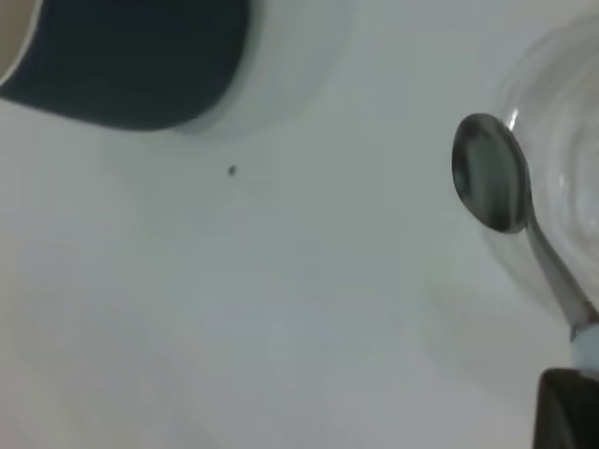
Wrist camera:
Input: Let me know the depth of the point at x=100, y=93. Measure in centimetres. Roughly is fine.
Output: From the viewpoint of this photo, the point at x=100, y=93 is 32 cm away.
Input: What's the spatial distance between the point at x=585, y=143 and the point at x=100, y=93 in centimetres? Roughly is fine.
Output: In the real scene, the point at x=585, y=143 and the point at x=100, y=93 are separated by 17 cm, point to point.
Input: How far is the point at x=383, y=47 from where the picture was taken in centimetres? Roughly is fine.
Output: Relative to the camera, the point at x=383, y=47 sits at a depth of 30 cm.
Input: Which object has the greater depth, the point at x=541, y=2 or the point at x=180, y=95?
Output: Given the point at x=541, y=2 and the point at x=180, y=95, the farther one from the lens is the point at x=180, y=95.
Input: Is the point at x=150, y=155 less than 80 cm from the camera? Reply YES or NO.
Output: YES.
